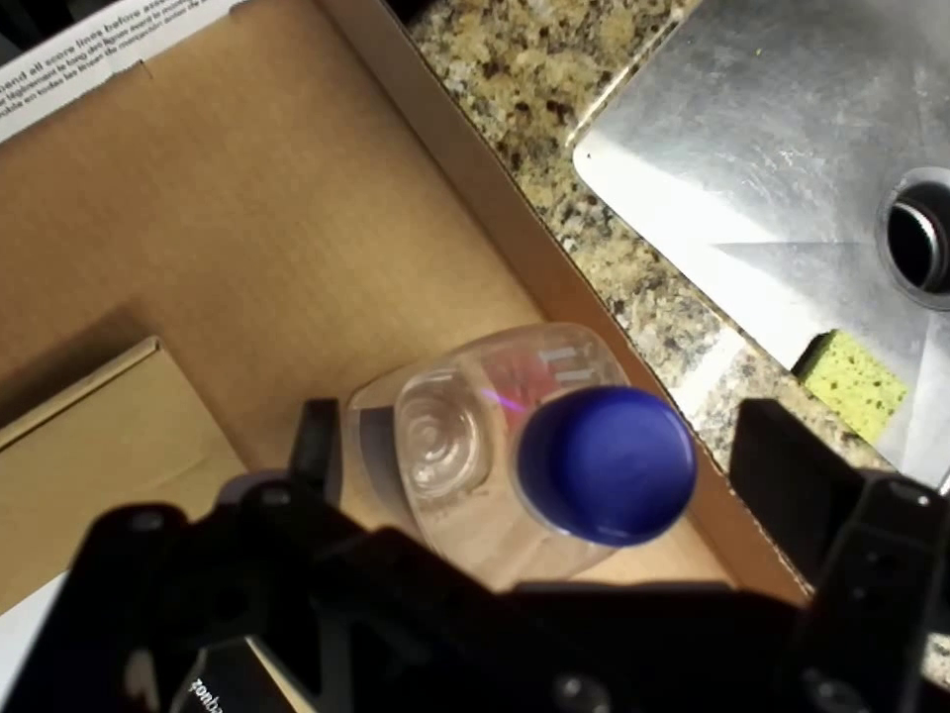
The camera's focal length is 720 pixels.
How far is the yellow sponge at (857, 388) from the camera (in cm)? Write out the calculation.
Actual size ≈ 7.5 cm
Edge pixels: (808, 345), (891, 418)
Size in the image = √((891 − 808)² + (418 − 345)²) = 111 px
Distance = focal length × actual size / size in the image = 720 × 7.5 / 111 = 48.6 cm
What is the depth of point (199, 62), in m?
0.308
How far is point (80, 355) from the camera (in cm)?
28.7
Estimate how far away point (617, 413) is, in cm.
13.4
